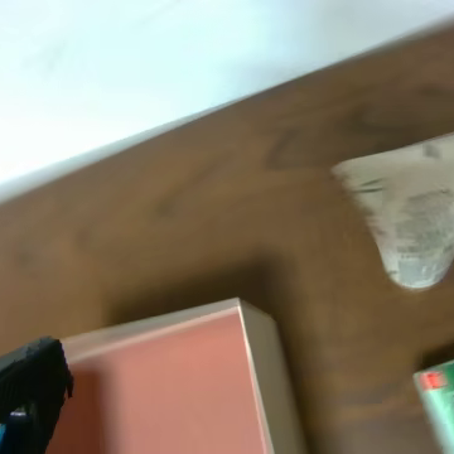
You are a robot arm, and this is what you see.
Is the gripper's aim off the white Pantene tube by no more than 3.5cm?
no
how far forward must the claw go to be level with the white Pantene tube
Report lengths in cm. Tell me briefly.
It's 11.0cm.
